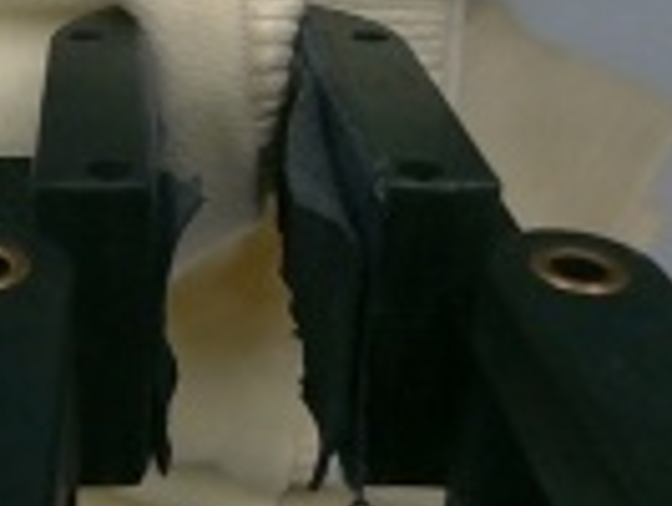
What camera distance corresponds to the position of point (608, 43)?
228 mm

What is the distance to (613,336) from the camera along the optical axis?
0.071 meters

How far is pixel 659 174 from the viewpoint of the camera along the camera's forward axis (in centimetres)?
20.9

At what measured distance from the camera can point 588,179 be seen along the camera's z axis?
8.15 inches

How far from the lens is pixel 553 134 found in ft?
0.698

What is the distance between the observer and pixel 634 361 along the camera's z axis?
69 millimetres

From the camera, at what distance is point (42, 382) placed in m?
0.062

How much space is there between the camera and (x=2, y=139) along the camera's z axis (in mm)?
111

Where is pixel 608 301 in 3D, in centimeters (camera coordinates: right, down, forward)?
(1.7, 0.3, 7.5)

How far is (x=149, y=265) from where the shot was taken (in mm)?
79

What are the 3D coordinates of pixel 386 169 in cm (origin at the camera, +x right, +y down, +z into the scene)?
(0.3, -0.6, 8.0)

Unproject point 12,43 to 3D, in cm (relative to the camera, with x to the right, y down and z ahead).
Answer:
(-3.4, -2.2, 11.1)
